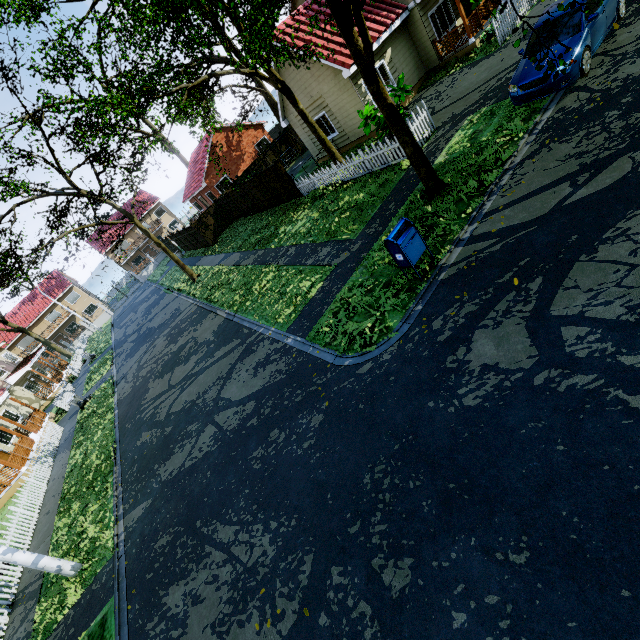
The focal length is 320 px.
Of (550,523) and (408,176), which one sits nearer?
(550,523)

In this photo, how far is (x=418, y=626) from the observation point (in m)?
3.59

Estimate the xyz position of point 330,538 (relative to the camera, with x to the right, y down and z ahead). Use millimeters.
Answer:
(160, 3326, 4871)

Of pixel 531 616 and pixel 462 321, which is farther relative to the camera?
pixel 462 321

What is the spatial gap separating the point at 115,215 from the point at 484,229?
219 ft

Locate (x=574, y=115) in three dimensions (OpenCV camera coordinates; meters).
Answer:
(6.19, -4.98, 7.79)

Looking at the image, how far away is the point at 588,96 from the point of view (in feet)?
26.0

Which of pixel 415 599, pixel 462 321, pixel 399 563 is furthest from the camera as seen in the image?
pixel 462 321

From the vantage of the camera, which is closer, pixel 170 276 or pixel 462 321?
pixel 462 321

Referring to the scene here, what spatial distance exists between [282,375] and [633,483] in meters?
6.76

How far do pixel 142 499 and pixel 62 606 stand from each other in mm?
2810

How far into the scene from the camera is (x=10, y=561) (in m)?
7.65

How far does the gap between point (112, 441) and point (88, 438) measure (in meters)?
3.32

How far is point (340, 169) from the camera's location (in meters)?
14.8

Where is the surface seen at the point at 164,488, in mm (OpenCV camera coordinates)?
(-4206, 4558, 8656)

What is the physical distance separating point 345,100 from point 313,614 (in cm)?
1948

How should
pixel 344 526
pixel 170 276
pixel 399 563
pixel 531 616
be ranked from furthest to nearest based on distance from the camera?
pixel 170 276 > pixel 344 526 > pixel 399 563 > pixel 531 616

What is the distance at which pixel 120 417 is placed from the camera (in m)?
14.9

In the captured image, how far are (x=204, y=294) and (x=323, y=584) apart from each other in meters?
17.5

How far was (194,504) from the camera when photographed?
7426mm

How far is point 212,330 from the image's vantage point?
14.5m

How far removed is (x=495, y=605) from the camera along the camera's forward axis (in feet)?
10.9

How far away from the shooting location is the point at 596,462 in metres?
3.53
